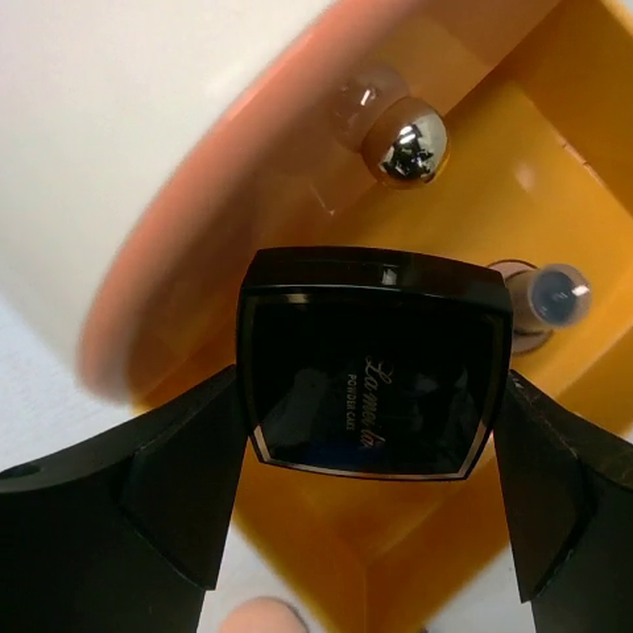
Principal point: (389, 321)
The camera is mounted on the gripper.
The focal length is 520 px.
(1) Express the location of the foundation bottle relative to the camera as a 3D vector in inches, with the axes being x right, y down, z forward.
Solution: 1.7, -0.2, 5.9
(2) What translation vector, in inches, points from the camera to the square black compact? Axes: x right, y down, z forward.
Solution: -0.2, 0.5, 5.1
